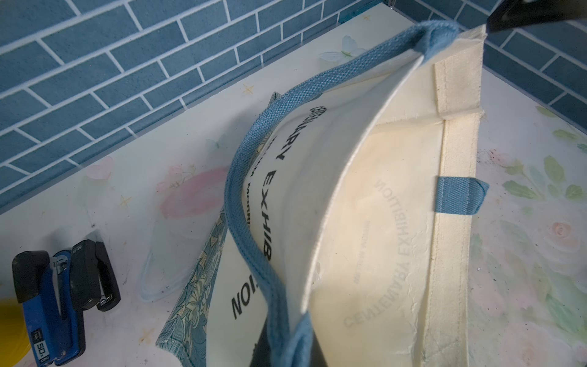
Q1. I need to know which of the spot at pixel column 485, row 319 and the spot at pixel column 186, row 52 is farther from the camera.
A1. The spot at pixel column 186, row 52.

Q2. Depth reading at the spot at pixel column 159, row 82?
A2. 16.4 inches.

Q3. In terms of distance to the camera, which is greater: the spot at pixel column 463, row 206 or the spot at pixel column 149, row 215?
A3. The spot at pixel column 149, row 215.

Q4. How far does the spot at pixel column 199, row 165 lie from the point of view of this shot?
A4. 15.8 inches.

